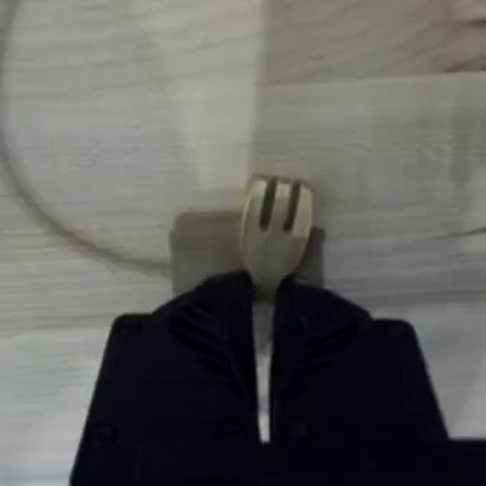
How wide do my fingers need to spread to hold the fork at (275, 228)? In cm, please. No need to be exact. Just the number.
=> 3
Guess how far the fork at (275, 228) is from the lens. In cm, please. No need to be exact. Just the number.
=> 20
